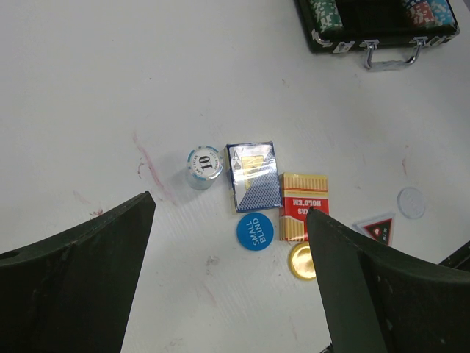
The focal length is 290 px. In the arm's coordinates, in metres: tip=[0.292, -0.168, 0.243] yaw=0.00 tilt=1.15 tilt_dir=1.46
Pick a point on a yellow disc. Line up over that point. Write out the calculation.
Yellow disc: at (301, 262)
Going straight down, the gripper lands at: (190, 241)
Gap right in the picture ~ 0.148 m
Gap up in the picture ~ -0.028 m
Picture right, in the arm's axes = (cos(yaw), sin(yaw)) = (cos(0.00), sin(0.00)) = (1.000, 0.000)
Picture up, in the arm's axes = (-sin(yaw), cos(yaw)) = (0.000, 1.000)
Move = gap right * picture right + gap up * picture up = 0.148 * (1.000, 0.000) + (-0.028) * (0.000, 1.000) = (0.148, -0.028) m
New position = tip + move = (0.292, -0.168) + (0.148, -0.028) = (0.440, -0.196) m
Distance to move = sqrt(0.148**2 + (-0.028)**2) = 0.151 m
Lined up before moving (within 0.02 m)? 0.151 >= 0.02, so no
